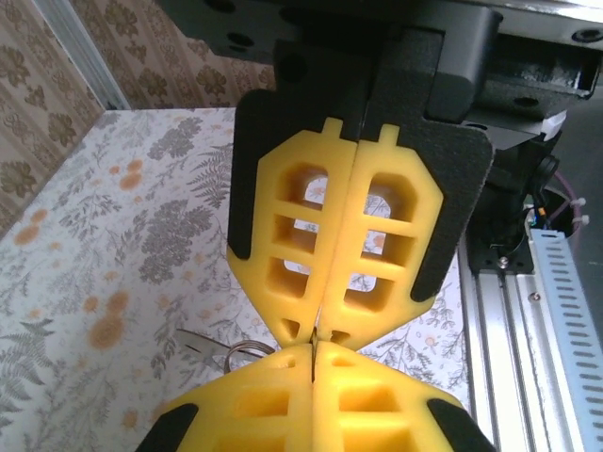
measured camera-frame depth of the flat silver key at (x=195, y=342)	44 cm
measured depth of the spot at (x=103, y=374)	43 cm
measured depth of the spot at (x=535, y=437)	34 cm
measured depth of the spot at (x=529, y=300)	41 cm
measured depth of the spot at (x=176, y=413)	6 cm
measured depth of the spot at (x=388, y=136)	7 cm
